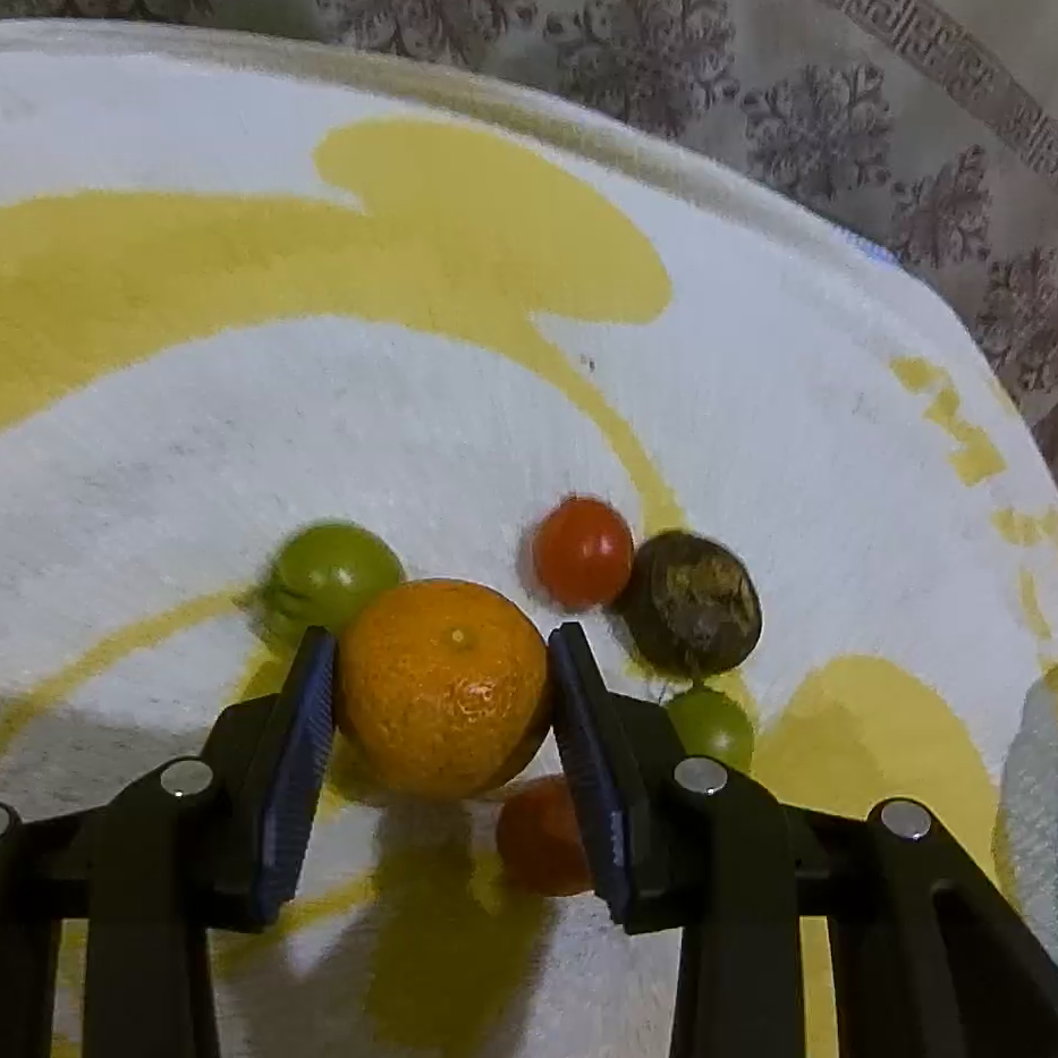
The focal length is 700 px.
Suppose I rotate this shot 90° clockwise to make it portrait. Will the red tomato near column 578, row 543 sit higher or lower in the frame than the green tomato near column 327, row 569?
Lower.
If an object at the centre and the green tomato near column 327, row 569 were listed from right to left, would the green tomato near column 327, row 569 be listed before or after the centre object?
After.
